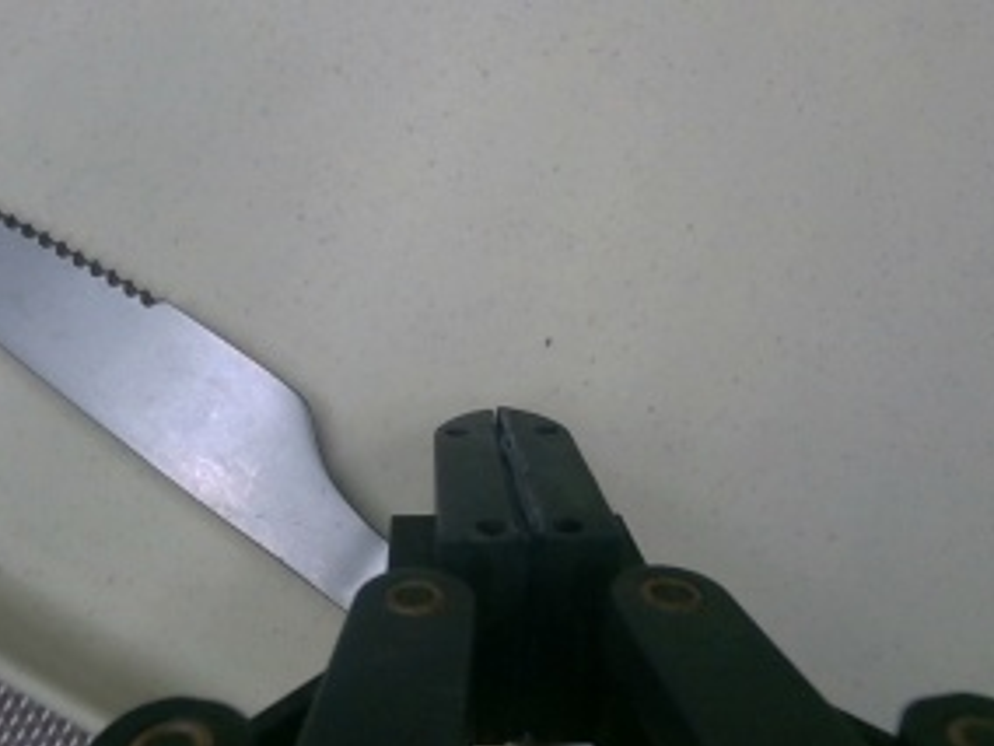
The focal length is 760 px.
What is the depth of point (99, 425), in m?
0.12
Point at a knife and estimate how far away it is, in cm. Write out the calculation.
Position in the image: (68, 344)
Opposite edges: (40, 372), (114, 274)
Size in pixels = √((114 - 40)² + (372 - 274)²) = 123 px
Physical size ≈ 1.9 cm
Depth = focal length × physical size / size in pixels = 760 × 1.9 / 123 = 11.7 cm
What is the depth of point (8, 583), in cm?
11.2
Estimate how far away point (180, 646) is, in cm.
11.3
